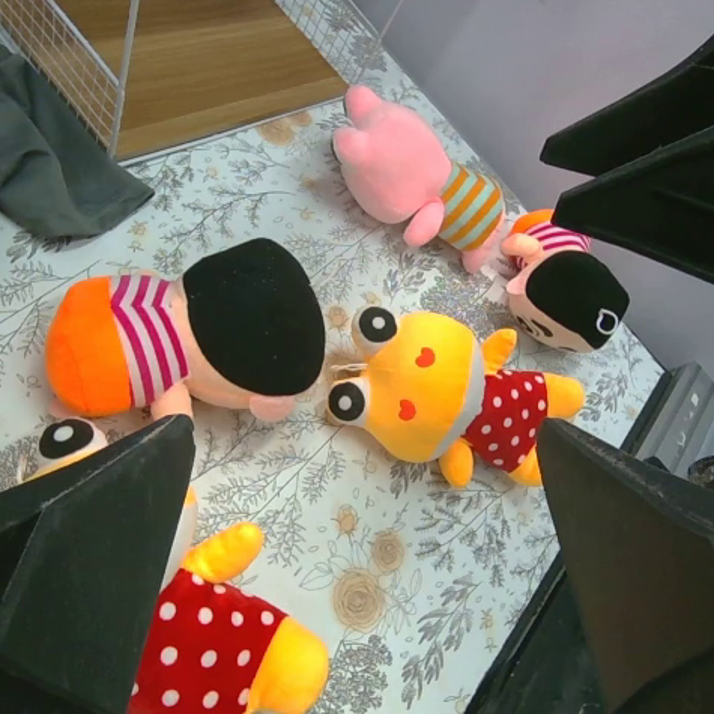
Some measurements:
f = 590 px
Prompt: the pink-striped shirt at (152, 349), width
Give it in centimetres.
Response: approximately 3.2 centimetres

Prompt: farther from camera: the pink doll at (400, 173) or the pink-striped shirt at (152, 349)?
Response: the pink doll

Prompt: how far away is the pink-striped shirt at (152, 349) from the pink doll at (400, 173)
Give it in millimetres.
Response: approximately 290 millimetres

